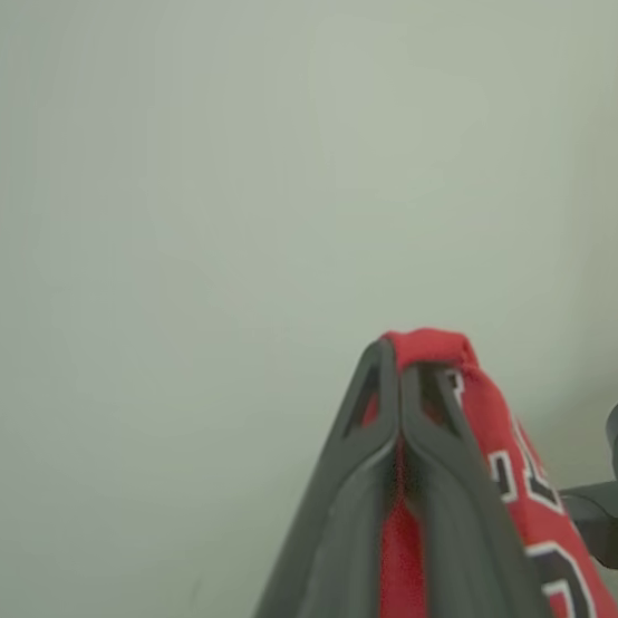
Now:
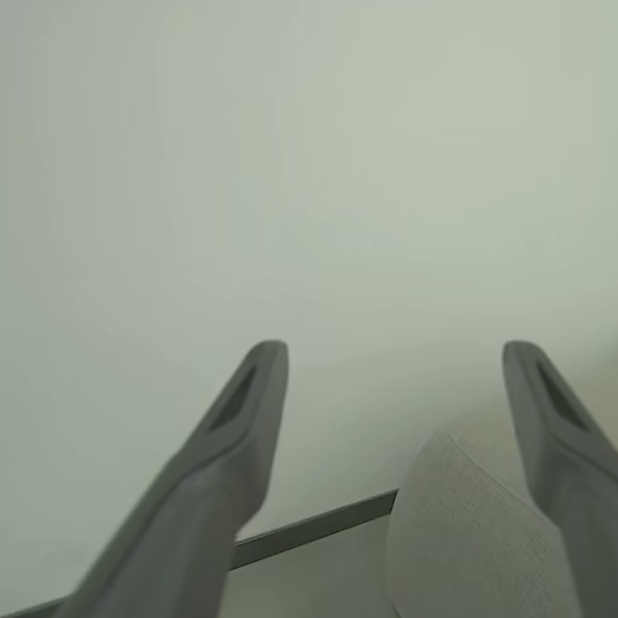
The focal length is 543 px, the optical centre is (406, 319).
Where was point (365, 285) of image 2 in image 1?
[321, 391]
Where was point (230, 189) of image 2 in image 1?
[183, 334]
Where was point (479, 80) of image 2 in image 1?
[388, 196]
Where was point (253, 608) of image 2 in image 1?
out of view
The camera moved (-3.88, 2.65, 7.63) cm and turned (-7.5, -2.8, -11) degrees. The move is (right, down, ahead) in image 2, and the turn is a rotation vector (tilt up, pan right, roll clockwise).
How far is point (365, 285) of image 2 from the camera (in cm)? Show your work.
In image 1: (321, 391)
Lens distortion: small
Corrected for the turn = (321, 391) rotated by (7.5, 2.8, 11) degrees = (343, 305)
Parallax in x = 343 - 365 = -22 px
Pixels from centre = 343 - 406 = -63 px
Depth = (focal length * move right - pixels from centre * move ahead) / parallax = (543 * (-3.88) - (-63) * 7.63) / (-22) = (-2106.84 - (-480.69)) / (-22) = -1626.15 / (-22) = 73.9 cm
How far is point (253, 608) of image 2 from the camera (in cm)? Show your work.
In image 1: out of view, so can't triangulate
Estimated depth: about 75.9 cm
